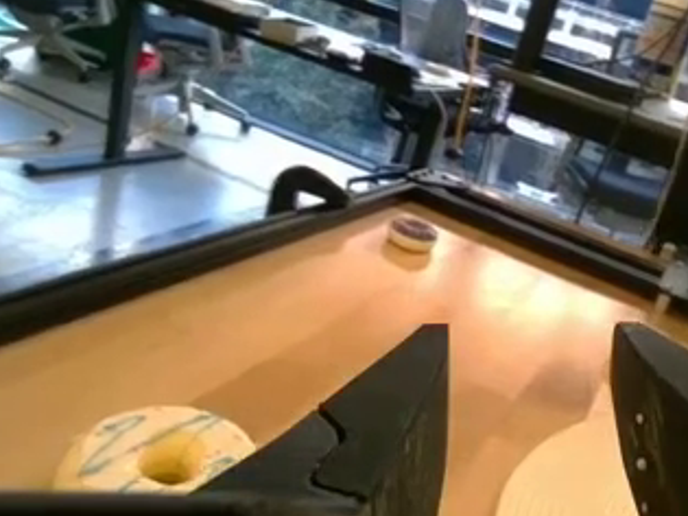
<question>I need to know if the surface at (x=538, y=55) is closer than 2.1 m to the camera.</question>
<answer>yes</answer>
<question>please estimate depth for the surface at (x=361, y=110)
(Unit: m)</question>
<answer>3.74 m</answer>
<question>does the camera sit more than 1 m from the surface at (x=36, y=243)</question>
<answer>yes</answer>
